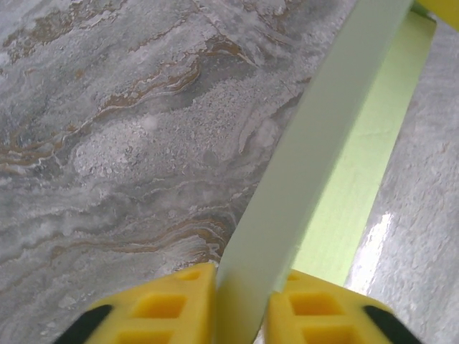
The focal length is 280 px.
* **the paper box at 315,143 horizontal offset from tool tip:** Right 2.3 cm.
* **axial distance tip to the paper box at 315,143:** 0.9 cm.
* **Cam view up-or-down from the gripper's centerline for the paper box at 315,143:** Up.
